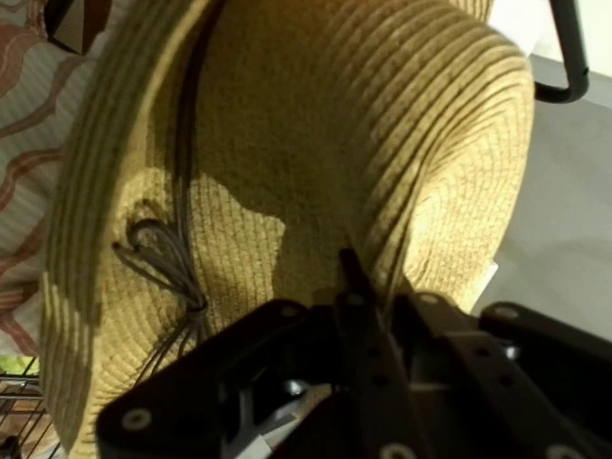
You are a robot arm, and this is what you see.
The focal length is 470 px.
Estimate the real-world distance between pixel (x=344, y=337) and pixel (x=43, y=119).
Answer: 21.9cm
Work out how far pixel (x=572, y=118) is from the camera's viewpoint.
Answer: 172.4cm
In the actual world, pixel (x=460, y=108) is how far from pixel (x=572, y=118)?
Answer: 186.8cm
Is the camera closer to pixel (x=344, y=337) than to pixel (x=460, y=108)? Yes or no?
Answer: Yes
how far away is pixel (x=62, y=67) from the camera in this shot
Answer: 24.0cm
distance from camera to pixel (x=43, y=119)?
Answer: 24.2cm
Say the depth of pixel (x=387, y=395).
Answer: 8.4cm
